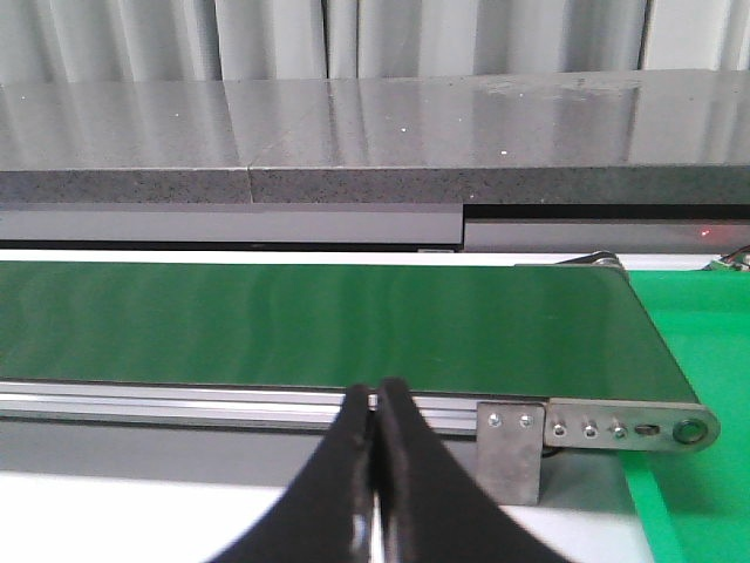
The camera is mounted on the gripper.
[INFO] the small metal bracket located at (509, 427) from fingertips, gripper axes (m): 0.068 right, 0.108 down, 0.147 forward
